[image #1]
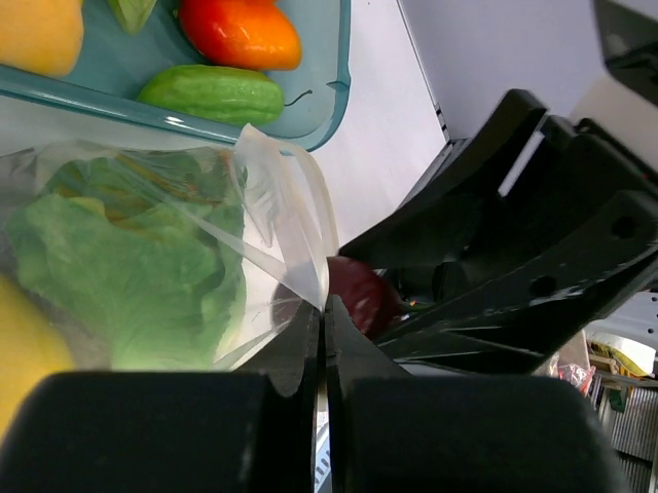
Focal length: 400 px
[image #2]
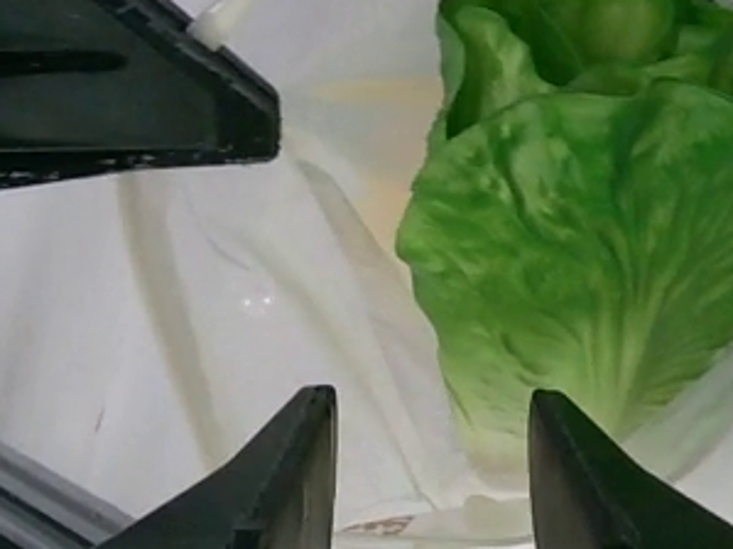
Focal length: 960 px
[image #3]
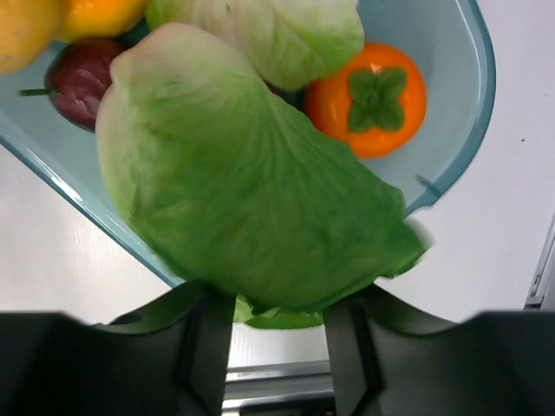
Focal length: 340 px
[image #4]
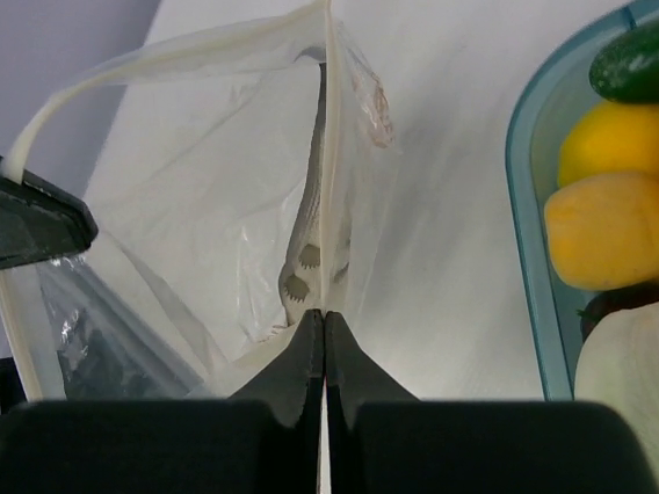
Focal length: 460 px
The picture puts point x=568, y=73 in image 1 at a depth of 56.3 cm.
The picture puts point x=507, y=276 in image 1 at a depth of 16.0 cm.
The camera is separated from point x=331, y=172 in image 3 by 11.6 cm.
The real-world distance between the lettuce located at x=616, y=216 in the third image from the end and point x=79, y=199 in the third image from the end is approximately 45.5 cm.
